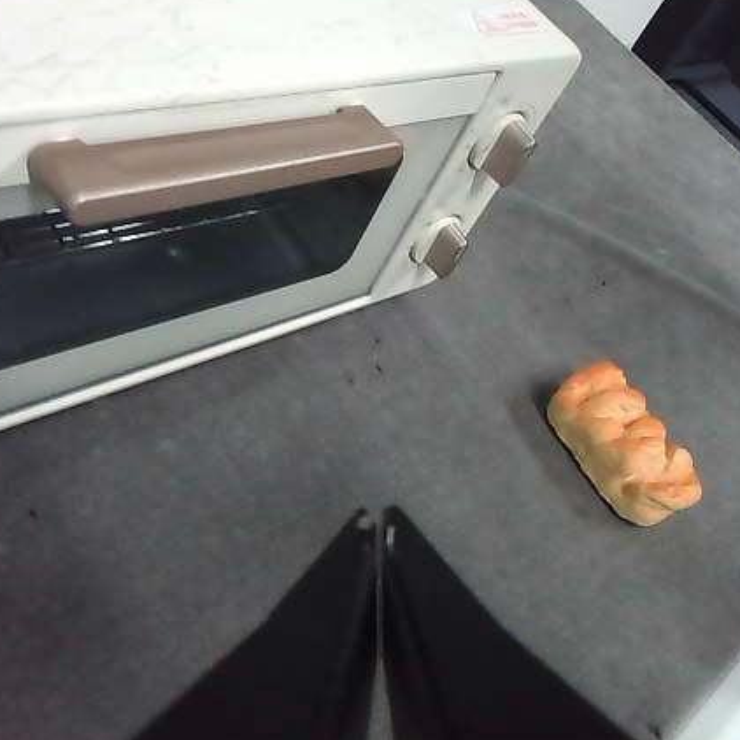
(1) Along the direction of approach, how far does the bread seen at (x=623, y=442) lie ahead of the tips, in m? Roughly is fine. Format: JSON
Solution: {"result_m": 0.33}
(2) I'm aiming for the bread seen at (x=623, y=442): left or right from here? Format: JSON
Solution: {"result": "right"}
